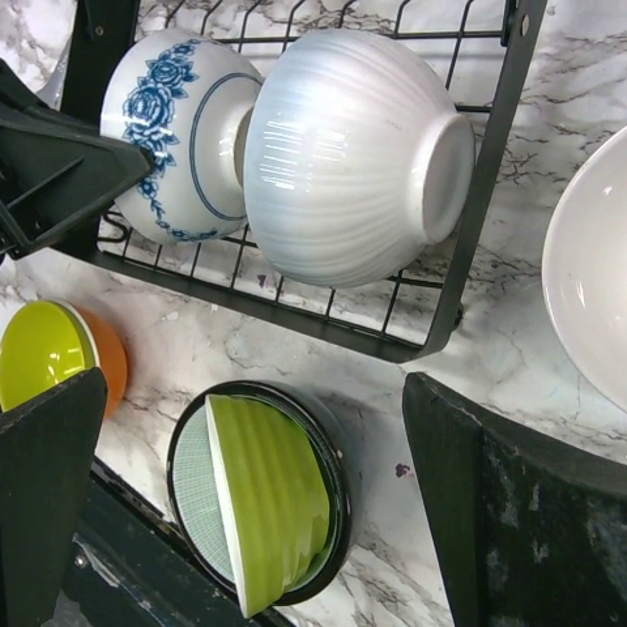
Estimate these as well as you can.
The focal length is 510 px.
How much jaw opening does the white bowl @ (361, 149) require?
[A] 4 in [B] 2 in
[A] 4 in
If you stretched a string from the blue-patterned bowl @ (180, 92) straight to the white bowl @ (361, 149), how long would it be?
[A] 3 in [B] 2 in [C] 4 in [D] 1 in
[C] 4 in
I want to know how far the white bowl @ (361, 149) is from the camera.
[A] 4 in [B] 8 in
[B] 8 in
